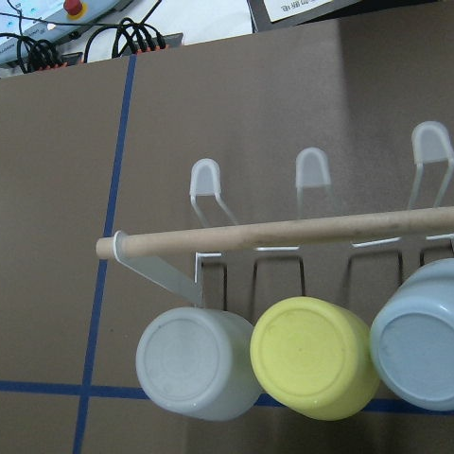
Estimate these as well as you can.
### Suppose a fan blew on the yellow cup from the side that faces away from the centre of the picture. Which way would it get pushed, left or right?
left

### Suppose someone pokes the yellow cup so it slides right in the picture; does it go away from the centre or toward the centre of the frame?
away from the centre

